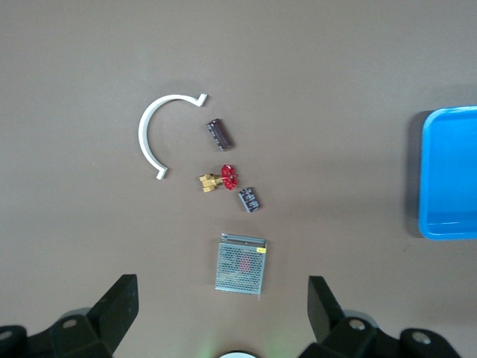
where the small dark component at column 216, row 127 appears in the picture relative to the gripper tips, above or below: above
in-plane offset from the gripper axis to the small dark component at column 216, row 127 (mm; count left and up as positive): [39, 135]
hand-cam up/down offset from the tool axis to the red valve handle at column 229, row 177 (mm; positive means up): 36
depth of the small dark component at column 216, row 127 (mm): 577
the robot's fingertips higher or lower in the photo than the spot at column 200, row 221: lower
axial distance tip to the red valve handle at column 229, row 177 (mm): 412
